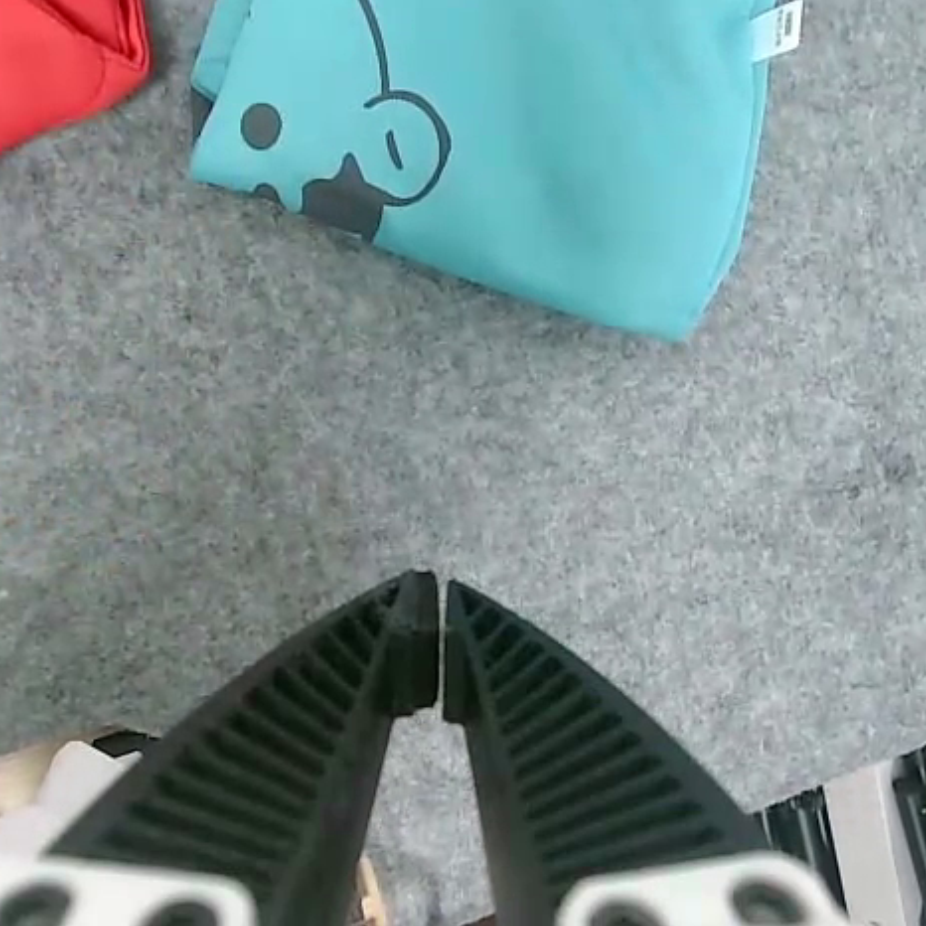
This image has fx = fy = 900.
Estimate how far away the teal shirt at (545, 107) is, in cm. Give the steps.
Real span ≈ 15.2 cm
Opposite edges: (211, 12), (755, 168)
Span in pixels = √((755 − 211)² + (168 − 12)²) = 566 px
Distance = focal length × real span / span in pixels = 900 × 15.2 / 566 = 24.2 cm
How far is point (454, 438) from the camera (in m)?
0.266
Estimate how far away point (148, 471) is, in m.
0.244
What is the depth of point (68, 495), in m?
0.239
